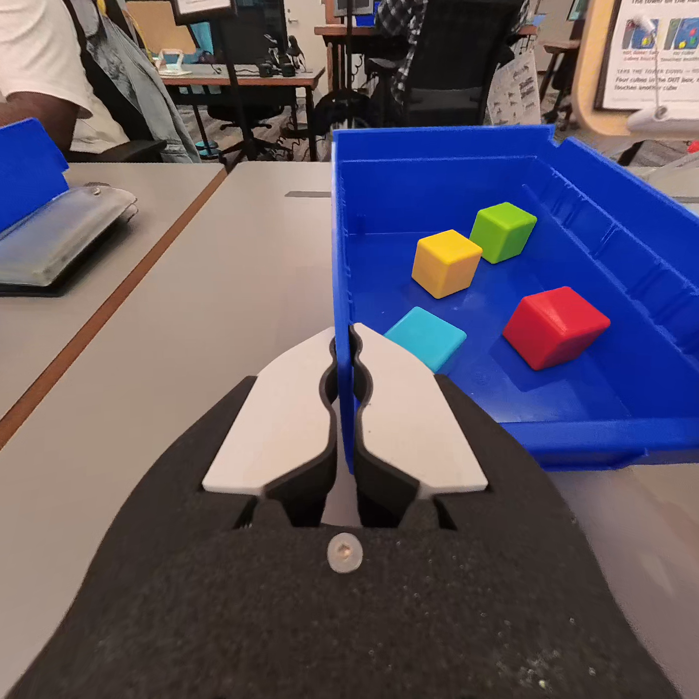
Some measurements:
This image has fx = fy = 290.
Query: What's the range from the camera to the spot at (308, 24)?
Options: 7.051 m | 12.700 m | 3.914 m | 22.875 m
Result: 3.914 m
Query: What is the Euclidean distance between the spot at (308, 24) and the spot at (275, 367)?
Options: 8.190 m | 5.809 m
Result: 5.809 m
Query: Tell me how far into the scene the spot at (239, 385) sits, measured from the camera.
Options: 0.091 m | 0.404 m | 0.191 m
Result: 0.091 m
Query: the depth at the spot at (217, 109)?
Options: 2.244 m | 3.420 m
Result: 2.244 m
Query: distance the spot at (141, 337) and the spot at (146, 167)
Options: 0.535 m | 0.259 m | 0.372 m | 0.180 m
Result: 0.535 m
